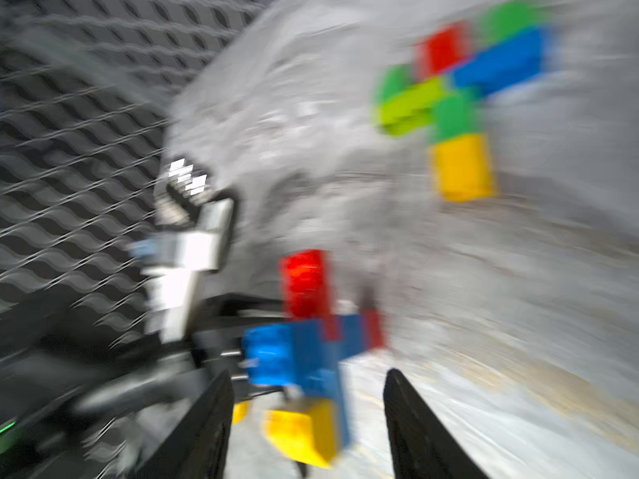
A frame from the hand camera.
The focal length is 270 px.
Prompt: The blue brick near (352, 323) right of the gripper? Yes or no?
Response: Yes

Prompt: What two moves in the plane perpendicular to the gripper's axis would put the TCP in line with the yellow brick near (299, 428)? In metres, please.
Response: 0.007 metres to the left; 0.079 metres down

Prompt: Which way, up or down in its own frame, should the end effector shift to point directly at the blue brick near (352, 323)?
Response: Down

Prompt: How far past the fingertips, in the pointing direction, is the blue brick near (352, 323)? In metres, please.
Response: ~0.109 metres

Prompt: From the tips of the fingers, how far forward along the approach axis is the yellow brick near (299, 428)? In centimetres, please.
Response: ~3.2 centimetres

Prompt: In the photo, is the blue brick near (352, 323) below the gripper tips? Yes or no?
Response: No

